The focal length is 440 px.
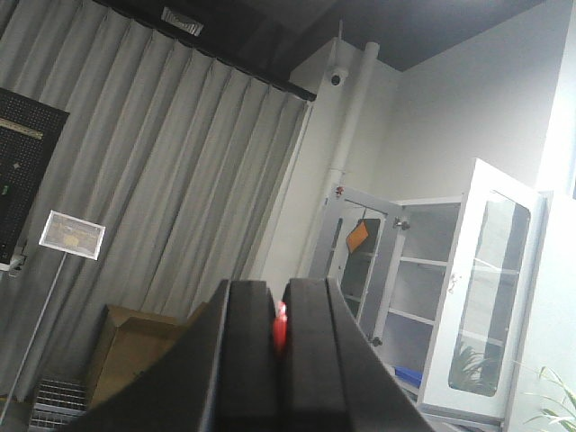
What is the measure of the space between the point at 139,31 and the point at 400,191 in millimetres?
2106

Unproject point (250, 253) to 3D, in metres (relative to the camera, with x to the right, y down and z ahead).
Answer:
(-0.203, 0.404, 3.185)

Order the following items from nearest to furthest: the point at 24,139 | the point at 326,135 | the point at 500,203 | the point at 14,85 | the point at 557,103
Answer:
the point at 500,203 < the point at 24,139 < the point at 557,103 < the point at 14,85 < the point at 326,135

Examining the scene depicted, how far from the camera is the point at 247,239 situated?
3.172m

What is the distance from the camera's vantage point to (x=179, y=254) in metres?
3.040

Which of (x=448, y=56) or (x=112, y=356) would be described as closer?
(x=112, y=356)

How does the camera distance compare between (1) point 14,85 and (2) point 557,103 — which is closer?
(2) point 557,103

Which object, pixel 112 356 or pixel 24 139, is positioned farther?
pixel 112 356

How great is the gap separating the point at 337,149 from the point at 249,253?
1.016m

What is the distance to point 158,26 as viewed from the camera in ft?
9.919

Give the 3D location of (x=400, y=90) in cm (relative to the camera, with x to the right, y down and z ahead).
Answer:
(100.1, -88.4, 367.9)

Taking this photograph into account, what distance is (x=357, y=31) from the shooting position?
3457mm

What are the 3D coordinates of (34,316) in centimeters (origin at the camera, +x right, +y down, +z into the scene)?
(-144.2, 70.4, 263.8)

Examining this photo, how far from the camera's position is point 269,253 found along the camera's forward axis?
3167 mm

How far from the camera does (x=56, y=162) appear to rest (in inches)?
107.25

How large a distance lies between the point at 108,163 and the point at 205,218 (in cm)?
72.8

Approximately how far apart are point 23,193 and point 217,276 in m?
1.362

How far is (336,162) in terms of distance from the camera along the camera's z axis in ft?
10.864

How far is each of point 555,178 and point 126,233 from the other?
2.498 meters

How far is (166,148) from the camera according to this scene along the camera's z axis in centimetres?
301.7

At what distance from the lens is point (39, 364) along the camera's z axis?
2633mm

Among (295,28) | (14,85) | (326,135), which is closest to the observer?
(14,85)

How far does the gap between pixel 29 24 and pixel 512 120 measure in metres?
2.901
